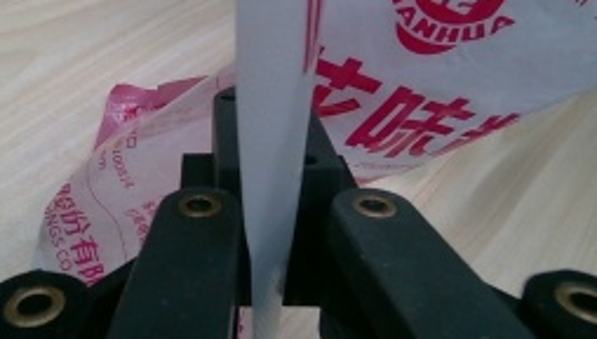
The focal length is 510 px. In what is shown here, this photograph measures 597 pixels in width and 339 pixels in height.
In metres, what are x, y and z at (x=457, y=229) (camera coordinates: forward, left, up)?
(0.236, -0.067, -0.025)

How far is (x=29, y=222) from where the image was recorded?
16.9 cm

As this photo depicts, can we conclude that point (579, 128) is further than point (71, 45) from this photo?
Yes

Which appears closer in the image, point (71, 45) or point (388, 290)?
point (388, 290)

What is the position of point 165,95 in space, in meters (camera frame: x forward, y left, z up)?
(0.215, 0.058, 0.032)

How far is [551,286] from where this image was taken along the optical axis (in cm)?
6.7

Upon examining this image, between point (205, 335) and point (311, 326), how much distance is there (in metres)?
0.139

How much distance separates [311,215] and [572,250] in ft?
0.691

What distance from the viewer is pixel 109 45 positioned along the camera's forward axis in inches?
8.74

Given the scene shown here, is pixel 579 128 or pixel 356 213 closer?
pixel 356 213

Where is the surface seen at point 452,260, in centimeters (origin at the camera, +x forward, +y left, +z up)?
(6.9, -1.9, -1.1)

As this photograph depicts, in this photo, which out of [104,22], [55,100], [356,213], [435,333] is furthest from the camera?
[104,22]

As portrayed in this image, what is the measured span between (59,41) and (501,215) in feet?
0.711

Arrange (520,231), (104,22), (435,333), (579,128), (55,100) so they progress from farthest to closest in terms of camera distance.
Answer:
(579,128), (520,231), (104,22), (55,100), (435,333)

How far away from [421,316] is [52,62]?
0.657ft

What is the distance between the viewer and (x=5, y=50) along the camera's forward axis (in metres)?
0.201

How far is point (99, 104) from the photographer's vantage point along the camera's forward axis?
20.4 cm

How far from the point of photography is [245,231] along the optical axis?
7.4cm

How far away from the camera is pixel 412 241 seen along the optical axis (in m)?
0.072

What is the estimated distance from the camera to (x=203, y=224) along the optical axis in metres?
0.072

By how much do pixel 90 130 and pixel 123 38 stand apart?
55mm

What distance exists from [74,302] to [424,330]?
0.039 metres

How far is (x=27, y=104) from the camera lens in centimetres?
19.2
